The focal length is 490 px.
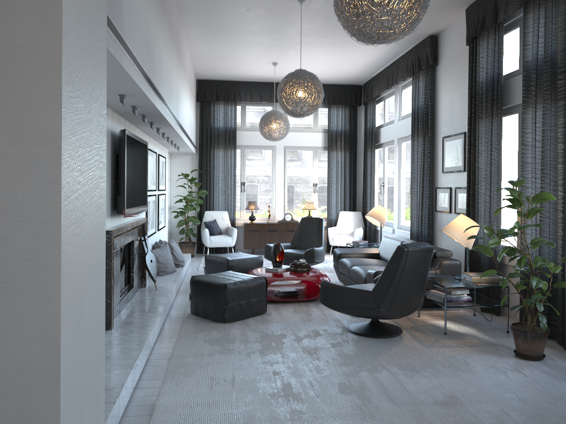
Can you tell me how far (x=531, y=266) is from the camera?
3.65m

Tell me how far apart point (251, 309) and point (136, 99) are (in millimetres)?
2279

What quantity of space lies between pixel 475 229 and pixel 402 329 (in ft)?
3.81

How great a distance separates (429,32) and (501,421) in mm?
5072

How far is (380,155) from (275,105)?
224 cm

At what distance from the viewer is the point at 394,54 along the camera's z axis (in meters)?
7.44

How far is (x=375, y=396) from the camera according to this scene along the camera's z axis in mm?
2922

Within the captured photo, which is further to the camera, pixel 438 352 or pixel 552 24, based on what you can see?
pixel 552 24

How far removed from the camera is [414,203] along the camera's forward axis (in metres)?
6.92

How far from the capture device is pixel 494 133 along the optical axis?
4.92 metres

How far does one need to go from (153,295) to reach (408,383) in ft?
9.22

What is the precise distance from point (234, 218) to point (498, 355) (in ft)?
20.4

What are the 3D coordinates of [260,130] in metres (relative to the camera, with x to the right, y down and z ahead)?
(-0.36, -1.00, 7.94)

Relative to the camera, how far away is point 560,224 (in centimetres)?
395

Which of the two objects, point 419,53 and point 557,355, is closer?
point 557,355

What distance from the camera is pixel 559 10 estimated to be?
156 inches

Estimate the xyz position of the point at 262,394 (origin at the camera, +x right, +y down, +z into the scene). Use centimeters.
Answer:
(-12, 122, 295)

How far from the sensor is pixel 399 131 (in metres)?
7.87

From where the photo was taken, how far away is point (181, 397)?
9.49 ft

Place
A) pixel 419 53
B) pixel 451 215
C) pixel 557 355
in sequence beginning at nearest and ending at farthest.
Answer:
pixel 557 355
pixel 451 215
pixel 419 53

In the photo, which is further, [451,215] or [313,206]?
[313,206]

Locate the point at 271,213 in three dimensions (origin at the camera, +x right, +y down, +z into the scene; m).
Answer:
(-0.23, 0.42, 9.57)

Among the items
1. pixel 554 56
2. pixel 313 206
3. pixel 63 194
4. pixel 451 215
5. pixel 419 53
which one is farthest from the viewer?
pixel 313 206
